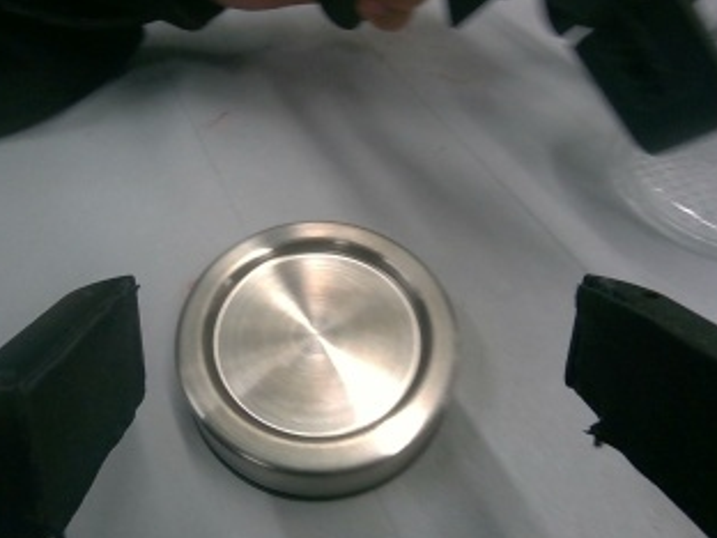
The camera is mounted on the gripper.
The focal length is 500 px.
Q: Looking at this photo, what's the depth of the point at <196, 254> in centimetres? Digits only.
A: 16.0
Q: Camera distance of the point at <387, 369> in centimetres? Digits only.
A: 12.2
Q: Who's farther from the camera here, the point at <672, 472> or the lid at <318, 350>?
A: lid at <318, 350>
